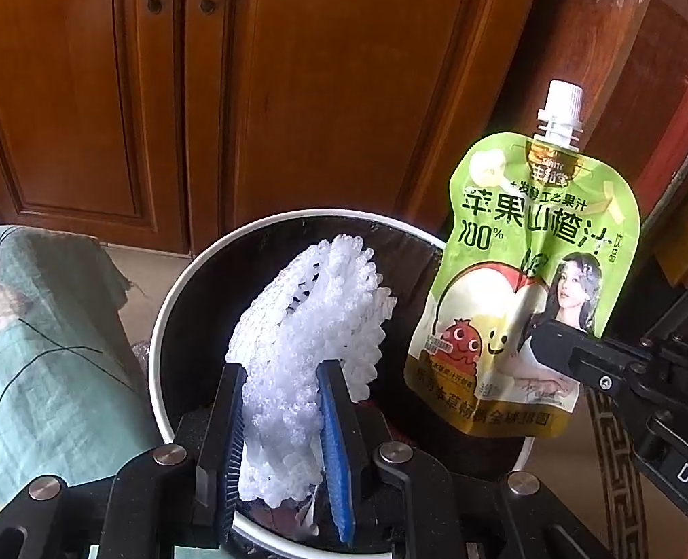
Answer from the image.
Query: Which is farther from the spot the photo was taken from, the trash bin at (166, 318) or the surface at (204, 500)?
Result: The trash bin at (166, 318)
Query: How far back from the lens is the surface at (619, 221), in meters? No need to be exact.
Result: 0.14 meters
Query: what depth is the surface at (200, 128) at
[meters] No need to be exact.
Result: 0.58 meters
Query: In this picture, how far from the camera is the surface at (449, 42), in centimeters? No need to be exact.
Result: 49 centimeters
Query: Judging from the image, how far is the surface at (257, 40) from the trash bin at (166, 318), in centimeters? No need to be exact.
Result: 44 centimeters
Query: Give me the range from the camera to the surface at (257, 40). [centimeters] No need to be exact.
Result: 48 centimeters
